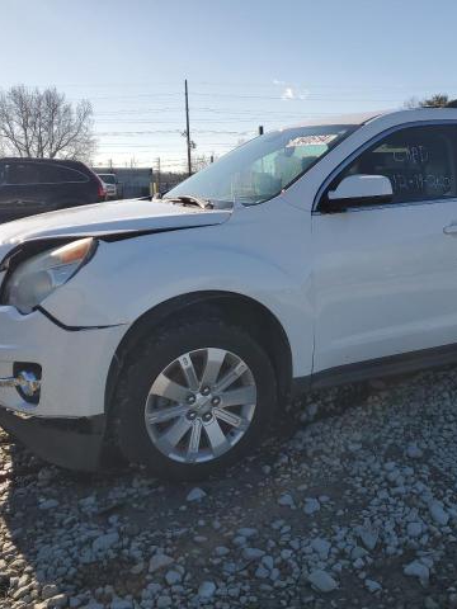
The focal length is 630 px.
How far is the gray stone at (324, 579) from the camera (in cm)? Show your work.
Edges: (308, 581), (336, 581)
True size ≈ 10.7 cm
Size in pixels = 336 - 308 = 28 px
Distance = focal length · true size / size in pixels = 630 · 10.7 / 28 = 240.8 cm
